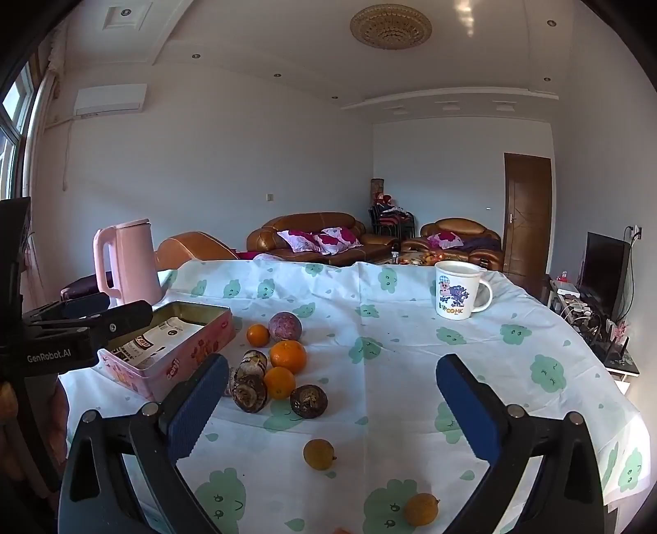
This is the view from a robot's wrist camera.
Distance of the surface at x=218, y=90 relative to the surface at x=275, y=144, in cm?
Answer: 110.9 centimeters
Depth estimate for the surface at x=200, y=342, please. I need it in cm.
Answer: 30.9 centimeters
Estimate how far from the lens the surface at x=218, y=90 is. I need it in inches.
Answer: 83.3 inches
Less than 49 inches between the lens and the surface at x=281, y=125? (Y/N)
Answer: N
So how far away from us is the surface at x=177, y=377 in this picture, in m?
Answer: 0.257 meters
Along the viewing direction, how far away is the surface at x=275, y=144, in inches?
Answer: 115.9 inches
